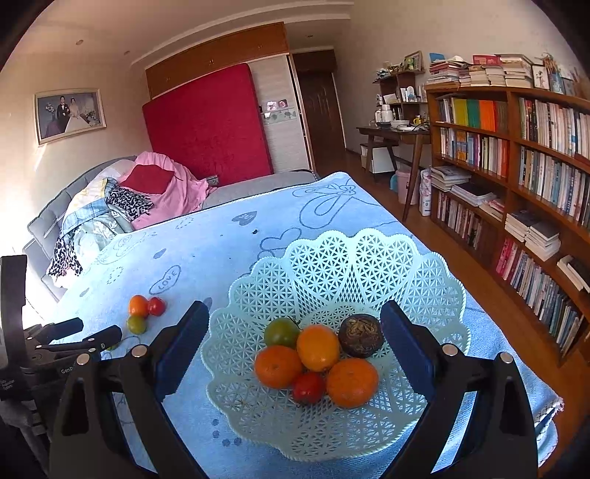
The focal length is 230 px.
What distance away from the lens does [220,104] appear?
2620mm

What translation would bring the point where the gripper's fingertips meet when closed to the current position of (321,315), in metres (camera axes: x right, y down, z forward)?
(0.030, 0.040, 0.098)

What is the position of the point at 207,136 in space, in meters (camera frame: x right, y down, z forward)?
(-1.206, -1.485, 2.812)

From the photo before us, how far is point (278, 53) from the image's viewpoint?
250.7cm

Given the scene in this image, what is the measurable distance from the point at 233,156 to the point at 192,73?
1.653m

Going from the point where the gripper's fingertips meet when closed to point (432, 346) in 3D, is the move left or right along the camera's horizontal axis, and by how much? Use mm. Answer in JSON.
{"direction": "right", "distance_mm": 52}

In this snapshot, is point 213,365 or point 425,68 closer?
point 213,365

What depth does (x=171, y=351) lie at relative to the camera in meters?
0.071

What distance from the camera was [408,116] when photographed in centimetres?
176.9

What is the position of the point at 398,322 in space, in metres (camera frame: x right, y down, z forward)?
(0.047, 0.036, 0.088)

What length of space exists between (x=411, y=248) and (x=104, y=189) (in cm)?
182.4

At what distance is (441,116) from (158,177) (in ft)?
7.875

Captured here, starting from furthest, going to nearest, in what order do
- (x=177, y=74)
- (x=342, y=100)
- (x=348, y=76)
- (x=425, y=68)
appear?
(x=342, y=100), (x=348, y=76), (x=177, y=74), (x=425, y=68)

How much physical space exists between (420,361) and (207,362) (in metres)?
0.158

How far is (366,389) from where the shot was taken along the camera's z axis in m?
0.126

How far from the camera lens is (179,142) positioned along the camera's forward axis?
2844 mm

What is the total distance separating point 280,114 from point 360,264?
3434 millimetres

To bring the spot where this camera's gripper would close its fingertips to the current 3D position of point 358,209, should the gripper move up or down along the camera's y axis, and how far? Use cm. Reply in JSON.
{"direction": "up", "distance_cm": 10.0}

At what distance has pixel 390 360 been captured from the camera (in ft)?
0.523

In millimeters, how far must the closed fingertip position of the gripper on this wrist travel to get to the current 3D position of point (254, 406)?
94

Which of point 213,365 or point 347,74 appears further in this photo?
point 347,74

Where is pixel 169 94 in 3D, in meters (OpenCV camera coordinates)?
(-1.870, -2.231, 2.534)

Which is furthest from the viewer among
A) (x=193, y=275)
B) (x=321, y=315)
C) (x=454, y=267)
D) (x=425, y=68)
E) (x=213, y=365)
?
(x=425, y=68)

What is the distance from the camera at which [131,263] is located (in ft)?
1.422

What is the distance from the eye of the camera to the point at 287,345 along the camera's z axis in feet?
0.601

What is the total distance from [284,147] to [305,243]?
3310 mm

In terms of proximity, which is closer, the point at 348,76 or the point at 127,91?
the point at 127,91
